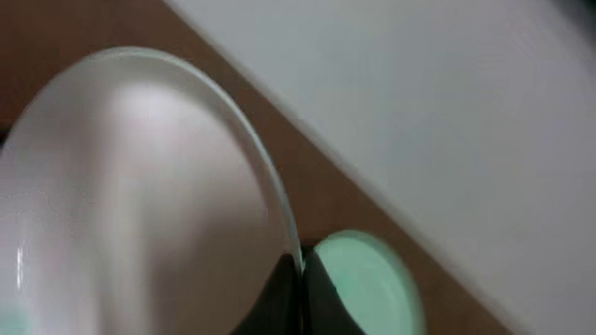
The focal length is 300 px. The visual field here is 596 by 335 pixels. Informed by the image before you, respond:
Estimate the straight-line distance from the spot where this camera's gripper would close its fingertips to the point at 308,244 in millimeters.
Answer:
321

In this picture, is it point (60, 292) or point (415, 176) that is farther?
point (415, 176)

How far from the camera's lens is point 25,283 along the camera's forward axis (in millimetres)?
139

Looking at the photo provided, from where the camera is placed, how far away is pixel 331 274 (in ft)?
1.224

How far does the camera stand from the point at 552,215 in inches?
18.81

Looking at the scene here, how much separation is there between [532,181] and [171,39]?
60.9cm

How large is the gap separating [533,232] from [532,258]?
6.0cm

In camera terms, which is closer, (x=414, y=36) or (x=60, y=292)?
(x=60, y=292)

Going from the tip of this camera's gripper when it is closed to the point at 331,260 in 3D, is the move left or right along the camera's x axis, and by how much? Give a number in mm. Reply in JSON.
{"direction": "right", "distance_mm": 46}

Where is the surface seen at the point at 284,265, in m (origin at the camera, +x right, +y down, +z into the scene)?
(-0.003, 0.027, 0.081)

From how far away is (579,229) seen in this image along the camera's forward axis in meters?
0.474

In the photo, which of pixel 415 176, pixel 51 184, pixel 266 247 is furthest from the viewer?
pixel 415 176

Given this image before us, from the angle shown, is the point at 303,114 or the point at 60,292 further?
the point at 303,114

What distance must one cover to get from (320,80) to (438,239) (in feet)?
1.228

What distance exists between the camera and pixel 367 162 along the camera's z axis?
0.547 meters

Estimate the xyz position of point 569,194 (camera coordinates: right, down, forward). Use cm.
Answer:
(41.6, 4.4, 45.4)

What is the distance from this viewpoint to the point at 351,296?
1.233 feet

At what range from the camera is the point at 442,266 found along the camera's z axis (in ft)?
1.873

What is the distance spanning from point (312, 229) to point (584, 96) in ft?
1.308

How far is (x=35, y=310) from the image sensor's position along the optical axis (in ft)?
0.451

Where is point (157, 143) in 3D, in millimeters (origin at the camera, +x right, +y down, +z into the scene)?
(-59, -10, 128)

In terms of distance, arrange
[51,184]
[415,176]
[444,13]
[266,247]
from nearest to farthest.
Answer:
[266,247]
[51,184]
[444,13]
[415,176]

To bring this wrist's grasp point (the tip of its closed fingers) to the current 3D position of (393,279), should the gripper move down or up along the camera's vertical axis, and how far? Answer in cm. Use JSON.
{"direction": "down", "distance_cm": 11.9}

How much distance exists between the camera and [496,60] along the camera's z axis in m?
0.404

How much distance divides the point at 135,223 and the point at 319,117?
17.00 inches

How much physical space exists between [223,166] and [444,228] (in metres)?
0.547

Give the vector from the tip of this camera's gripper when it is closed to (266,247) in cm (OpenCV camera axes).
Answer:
(-1.0, -0.6, 1.4)
